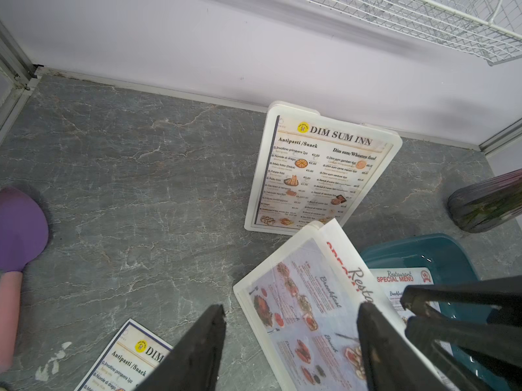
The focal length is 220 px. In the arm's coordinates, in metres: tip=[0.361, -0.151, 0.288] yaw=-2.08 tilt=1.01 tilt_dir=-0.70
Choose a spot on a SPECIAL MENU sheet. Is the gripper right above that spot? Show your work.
SPECIAL MENU sheet: pixel (347, 268)
Spot straight below the gripper: (233, 322)
Offset right in the picture ≈ 0.065 m
Offset up in the picture ≈ 0.033 m
Picture right, in the arm's axes = (cos(yaw), sin(yaw)) = (cos(-2.08), sin(-2.08)) = (-0.487, -0.873)
Picture up, in the arm's axes = (-sin(yaw), cos(yaw)) = (0.873, -0.487)
Move = offset right × picture right + offset up × picture up = 0.065 × (-0.487, -0.873) + 0.033 × (0.873, -0.487) = (-0.003, -0.073) m
New position = tip + move = (0.361, -0.151) + (-0.003, -0.073) = (0.358, -0.224) m
Distance to move = √((-0.003)² + (-0.073)²) = 0.073 m
Lined up (within 0.02 m)? 0.073 ≥ 0.02, so no
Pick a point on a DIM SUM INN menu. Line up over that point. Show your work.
DIM SUM INN menu: pixel (316, 169)
Spot straight below the gripper: (233, 322)
Offset right in the picture ≈ 0.077 m
Offset up in the picture ≈ 0.167 m
Picture right, in the arm's axes = (cos(yaw), sin(yaw)) = (cos(-2.08), sin(-2.08)) = (-0.487, -0.873)
Picture up, in the arm's axes = (-sin(yaw), cos(yaw)) = (0.873, -0.487)
Move = offset right × picture right + offset up × picture up = 0.077 × (-0.487, -0.873) + 0.167 × (0.873, -0.487) = (0.108, -0.149) m
New position = tip + move = (0.361, -0.151) + (0.108, -0.149) = (0.469, -0.300) m
Distance to move = √(0.108² + (-0.149)²) = 0.184 m
Lined up to begin with (within 0.02 m)? 0.184 ≥ 0.02, so no
